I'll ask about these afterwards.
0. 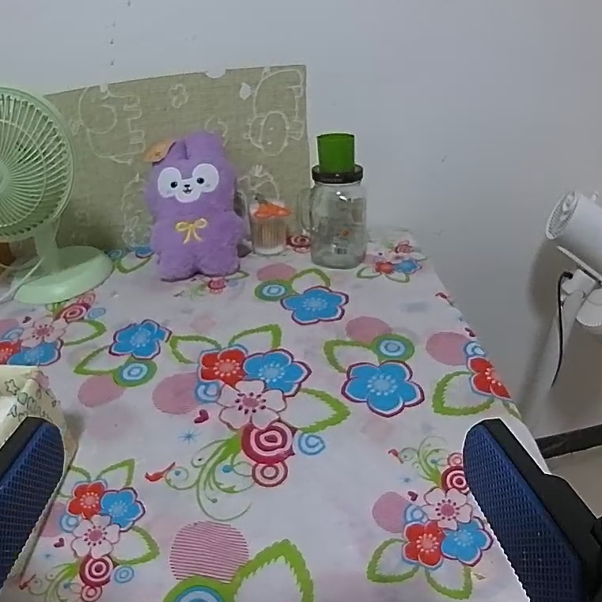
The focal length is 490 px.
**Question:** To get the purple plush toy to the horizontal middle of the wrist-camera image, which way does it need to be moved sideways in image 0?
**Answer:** right

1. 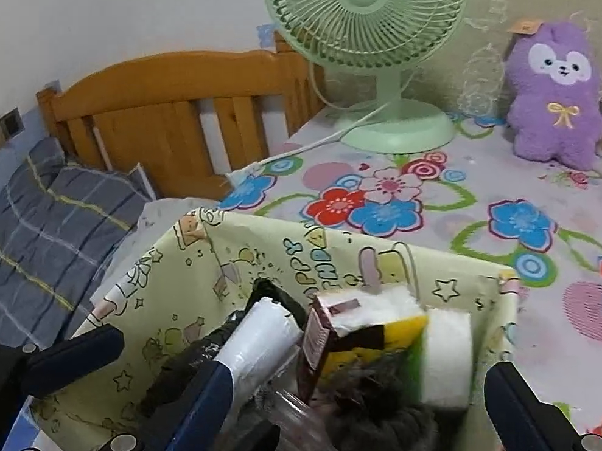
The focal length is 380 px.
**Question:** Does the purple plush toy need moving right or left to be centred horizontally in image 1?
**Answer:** left

